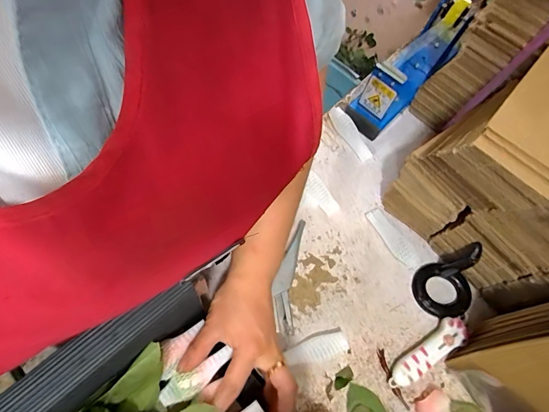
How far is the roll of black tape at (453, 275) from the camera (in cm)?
44.0
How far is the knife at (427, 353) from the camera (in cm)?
43.9
